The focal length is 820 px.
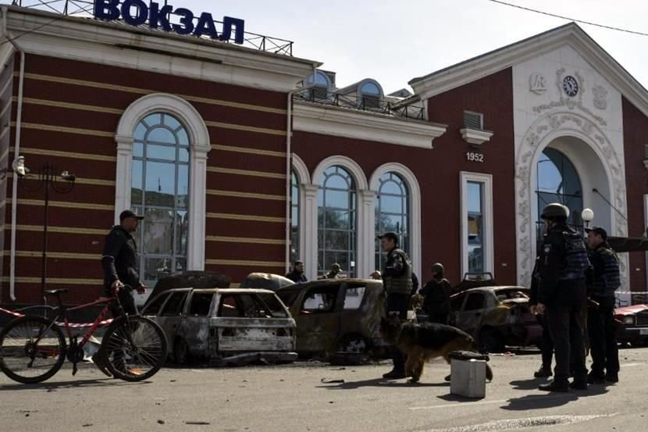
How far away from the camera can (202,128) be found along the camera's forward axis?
21.1 m

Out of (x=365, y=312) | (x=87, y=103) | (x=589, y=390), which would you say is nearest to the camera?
(x=589, y=390)

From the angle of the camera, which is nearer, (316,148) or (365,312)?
(365,312)

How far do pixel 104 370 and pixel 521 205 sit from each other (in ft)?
72.6

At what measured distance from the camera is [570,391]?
8455 millimetres

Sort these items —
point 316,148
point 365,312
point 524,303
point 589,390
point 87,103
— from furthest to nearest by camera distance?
point 316,148 → point 87,103 → point 524,303 → point 365,312 → point 589,390

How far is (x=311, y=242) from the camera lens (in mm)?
24705

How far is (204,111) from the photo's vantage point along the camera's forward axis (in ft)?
69.6

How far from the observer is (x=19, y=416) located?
6594 mm

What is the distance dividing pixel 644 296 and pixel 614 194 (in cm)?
414

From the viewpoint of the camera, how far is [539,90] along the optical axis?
30.0m

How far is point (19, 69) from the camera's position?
62.7 feet

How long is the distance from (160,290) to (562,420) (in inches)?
445

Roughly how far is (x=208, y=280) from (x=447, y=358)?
8.75 meters

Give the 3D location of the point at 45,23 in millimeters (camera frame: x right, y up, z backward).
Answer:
(-6396, 4413, -18922)

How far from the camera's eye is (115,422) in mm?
6346

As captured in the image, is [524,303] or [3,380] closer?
[3,380]

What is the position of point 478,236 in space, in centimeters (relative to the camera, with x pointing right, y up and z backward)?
(537, -70, -2819)

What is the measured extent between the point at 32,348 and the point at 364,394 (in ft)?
11.9

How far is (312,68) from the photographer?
2229 centimetres

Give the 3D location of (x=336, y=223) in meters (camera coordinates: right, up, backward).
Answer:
(0.38, -0.22, -25.56)

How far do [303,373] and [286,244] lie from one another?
11.2 meters

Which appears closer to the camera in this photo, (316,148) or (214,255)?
(214,255)
